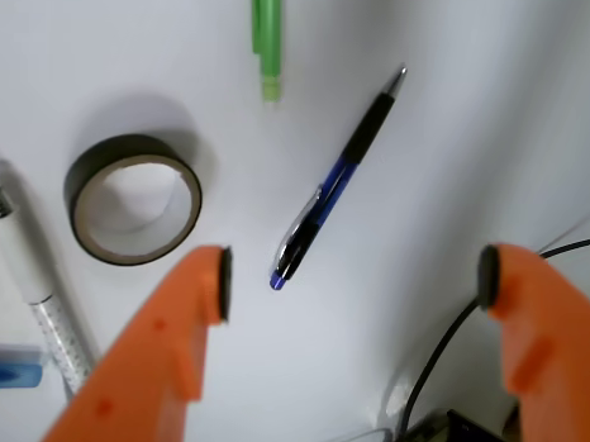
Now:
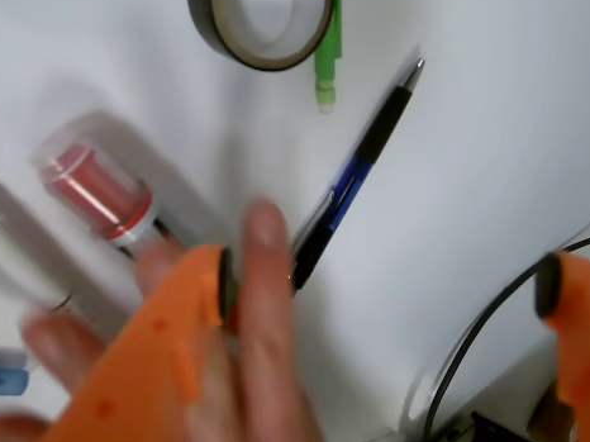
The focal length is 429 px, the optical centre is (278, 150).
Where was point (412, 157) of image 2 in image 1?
[394, 161]
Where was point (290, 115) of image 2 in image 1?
[283, 116]
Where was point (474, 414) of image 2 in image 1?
[449, 413]
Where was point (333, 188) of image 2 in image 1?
[321, 186]
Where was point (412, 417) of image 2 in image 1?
[389, 413]
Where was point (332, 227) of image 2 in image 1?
[319, 222]
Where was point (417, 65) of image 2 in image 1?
[401, 72]
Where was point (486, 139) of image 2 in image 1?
[465, 147]
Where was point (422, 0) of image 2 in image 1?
[407, 15]
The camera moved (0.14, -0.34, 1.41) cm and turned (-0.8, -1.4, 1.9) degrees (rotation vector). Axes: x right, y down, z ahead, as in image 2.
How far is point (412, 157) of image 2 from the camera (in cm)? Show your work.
Same point in image 1: (394, 161)
Lens distortion: small
Corrected for the turn = (394, 161) rotated by (0.8, 1.4, -1.9) degrees = (406, 151)
Shift in x = 406 - 412 = -6 px, too small to triangulate
Estimated depth ≈ 23.0 cm
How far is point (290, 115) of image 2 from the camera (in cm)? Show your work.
Same point in image 1: (283, 116)
Lens distortion: small
Corrected for the turn = (283, 116) rotated by (0.8, 1.4, -1.9) degrees = (292, 110)
Shift in y = 110 - 115 = -5 px, too small to triangulate
Estimated depth ≈ 17.9 cm
